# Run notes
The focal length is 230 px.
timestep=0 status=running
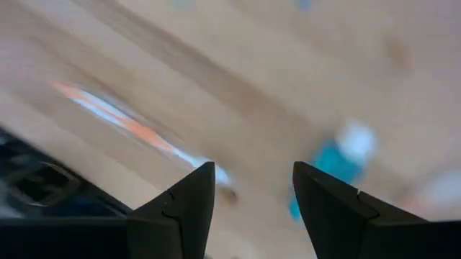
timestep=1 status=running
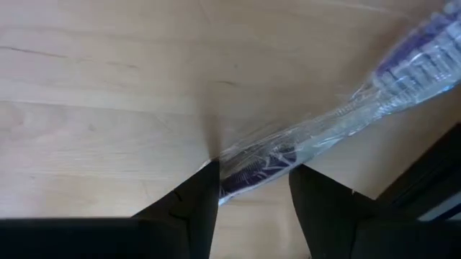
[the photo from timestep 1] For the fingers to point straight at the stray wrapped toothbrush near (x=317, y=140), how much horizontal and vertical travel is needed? Right by 0.9 in / up by 0.8 in
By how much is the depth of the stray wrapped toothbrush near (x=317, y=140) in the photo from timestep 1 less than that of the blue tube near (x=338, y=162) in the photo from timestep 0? 3.9 in
